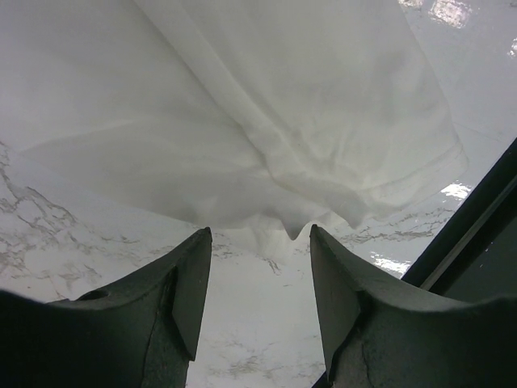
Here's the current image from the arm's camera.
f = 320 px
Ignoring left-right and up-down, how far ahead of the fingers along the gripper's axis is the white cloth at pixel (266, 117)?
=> ~5.6 cm
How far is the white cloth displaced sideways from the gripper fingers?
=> right 0.4 cm
